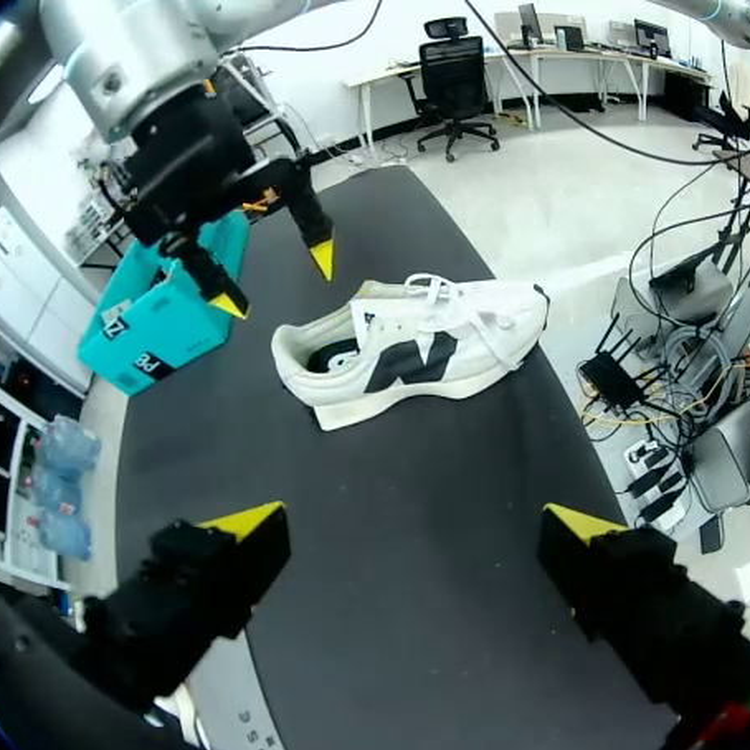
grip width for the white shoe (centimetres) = 12
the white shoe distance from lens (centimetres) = 32
